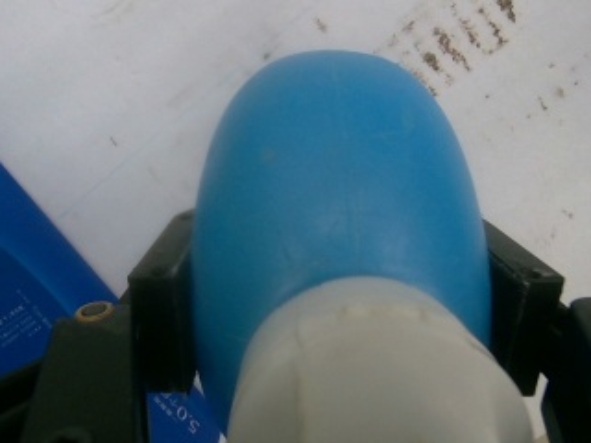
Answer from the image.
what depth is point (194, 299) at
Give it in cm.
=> 8.0 centimetres
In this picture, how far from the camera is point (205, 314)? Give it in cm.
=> 7.7 centimetres
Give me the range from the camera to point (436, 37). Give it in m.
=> 0.208 metres
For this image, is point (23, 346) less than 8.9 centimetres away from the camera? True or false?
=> false
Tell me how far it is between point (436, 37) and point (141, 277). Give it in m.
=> 0.199 metres
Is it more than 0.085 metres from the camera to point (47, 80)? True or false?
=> true
